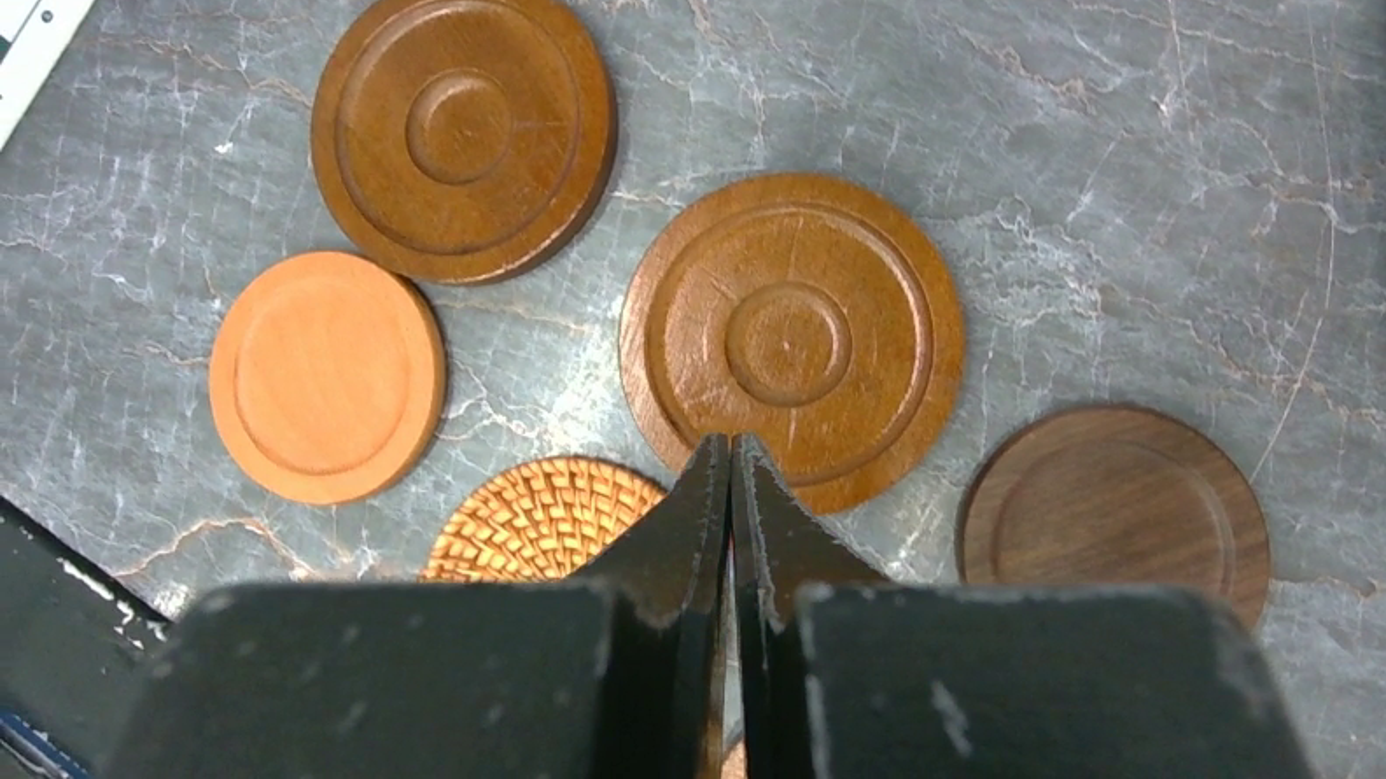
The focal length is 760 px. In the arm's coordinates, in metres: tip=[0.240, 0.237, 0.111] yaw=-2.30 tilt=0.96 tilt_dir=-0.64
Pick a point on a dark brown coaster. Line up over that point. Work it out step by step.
Dark brown coaster: pixel (1110, 499)
Spot straight below the gripper: (776, 435)
Error right in the image ≈ 0.102 m
Error up in the image ≈ -0.020 m
Image right, in the arm's axes = (cos(yaw), sin(yaw)) = (cos(-2.30), sin(-2.30)) = (-0.666, -0.746)
Image up, in the arm's axes = (-sin(yaw), cos(yaw)) = (0.746, -0.666)
Move = error right * image right + error up * image up = 0.102 * (-0.666, -0.746) + (-0.020) * (0.746, -0.666) = (-0.083, -0.063) m
Target = tip + move = (0.240, 0.237) + (-0.083, -0.063) = (0.157, 0.174) m
Distance to move = sqrt((-0.083)^2 + (-0.063)^2) = 0.104 m
Lined up already (within 0.02 m)? 0.104 >= 0.02, so no
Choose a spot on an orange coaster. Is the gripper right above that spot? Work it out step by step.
Orange coaster: pixel (326, 354)
Spot straight below the gripper: (776, 435)
Error right in the image ≈ -0.158 m
Error up in the image ≈ 0.029 m
Image right, in the arm's axes = (cos(yaw), sin(yaw)) = (cos(-2.30), sin(-2.30)) = (-0.666, -0.746)
Image up, in the arm's axes = (-sin(yaw), cos(yaw)) = (0.746, -0.666)
Move = error right * image right + error up * image up = -0.158 * (-0.666, -0.746) + 0.029 * (0.746, -0.666) = (0.127, 0.099) m
Target = tip + move = (0.240, 0.237) + (0.127, 0.099) = (0.367, 0.336) m
Distance to move = sqrt(0.127^2 + 0.099^2) = 0.161 m
Lined up (within 0.02 m)? 0.161 >= 0.02, so no
